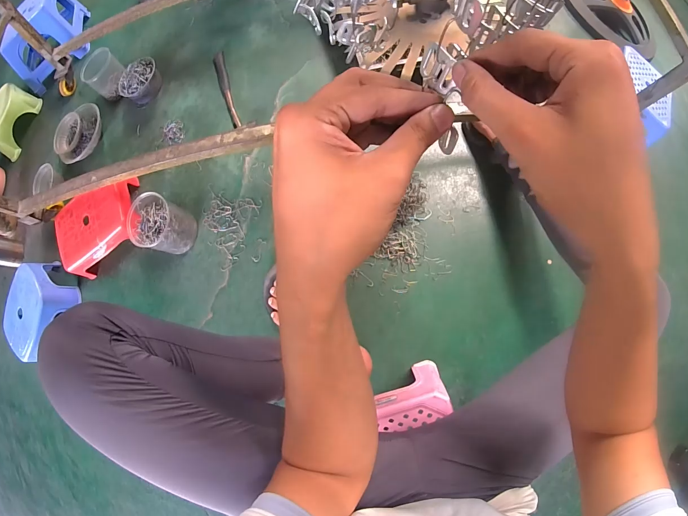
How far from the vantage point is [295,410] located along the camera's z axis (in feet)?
0.861

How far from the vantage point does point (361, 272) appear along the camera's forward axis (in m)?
0.679

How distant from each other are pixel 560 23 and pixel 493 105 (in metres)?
1.073

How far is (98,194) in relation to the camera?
60.6 centimetres

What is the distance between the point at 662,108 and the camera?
56.1 cm

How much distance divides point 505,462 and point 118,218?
0.807 metres

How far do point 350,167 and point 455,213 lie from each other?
57.7 centimetres

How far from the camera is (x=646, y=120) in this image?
58.2 centimetres

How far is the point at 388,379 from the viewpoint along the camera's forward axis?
66.9 cm

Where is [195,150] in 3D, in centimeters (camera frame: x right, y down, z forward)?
(-26.8, -18.4, 55.5)

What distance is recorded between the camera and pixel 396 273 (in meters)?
0.681

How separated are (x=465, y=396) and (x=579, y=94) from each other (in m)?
0.680

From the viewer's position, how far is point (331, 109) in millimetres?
164

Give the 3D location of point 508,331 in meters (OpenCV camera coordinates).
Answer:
(0.348, 0.163, 0.675)

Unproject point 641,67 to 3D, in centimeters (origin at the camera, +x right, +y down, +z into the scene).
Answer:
(78.9, -51.6, 56.4)

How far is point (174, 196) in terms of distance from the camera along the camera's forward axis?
0.708 metres
